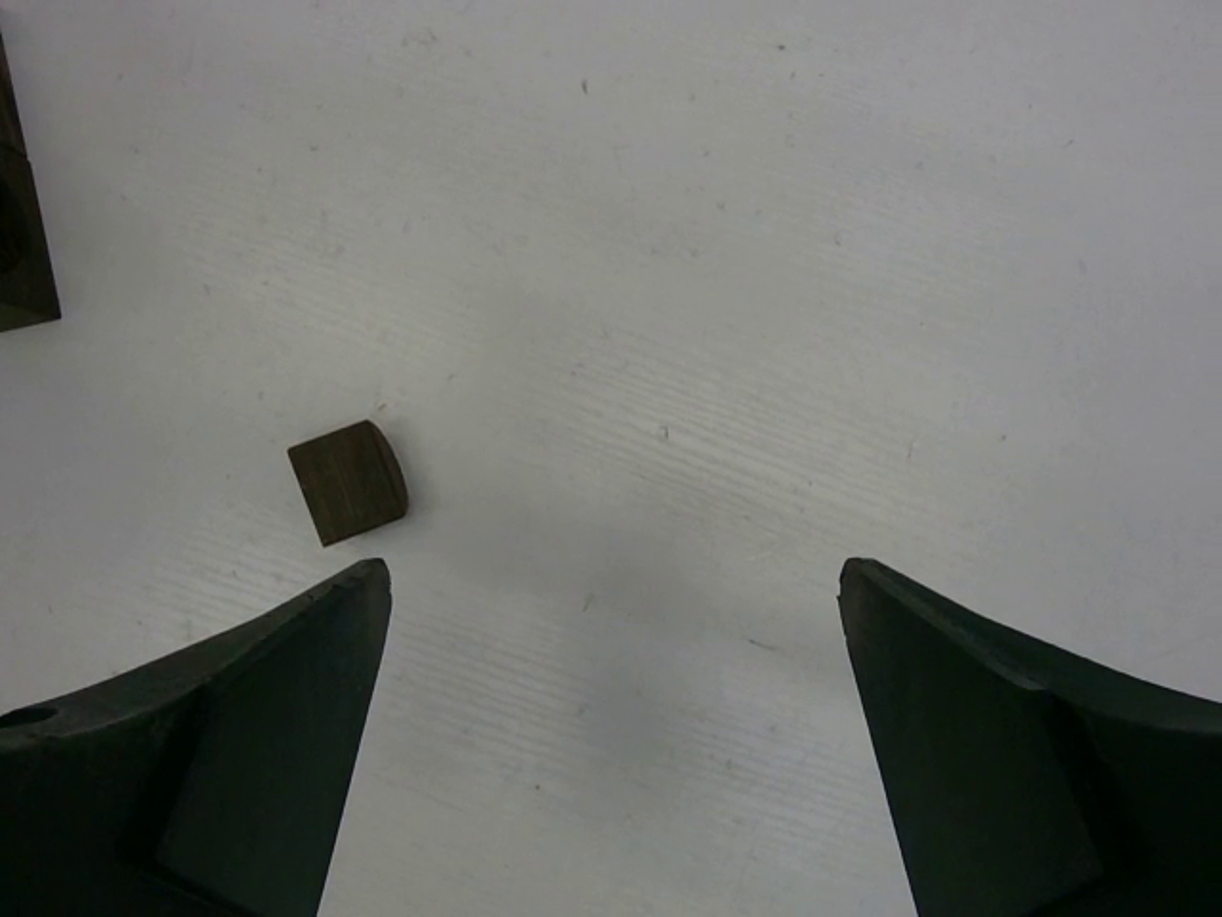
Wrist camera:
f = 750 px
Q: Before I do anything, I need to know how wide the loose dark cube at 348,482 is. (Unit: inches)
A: That'd be about 1.3 in.
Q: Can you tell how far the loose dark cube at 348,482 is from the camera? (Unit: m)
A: It's about 0.248 m away.
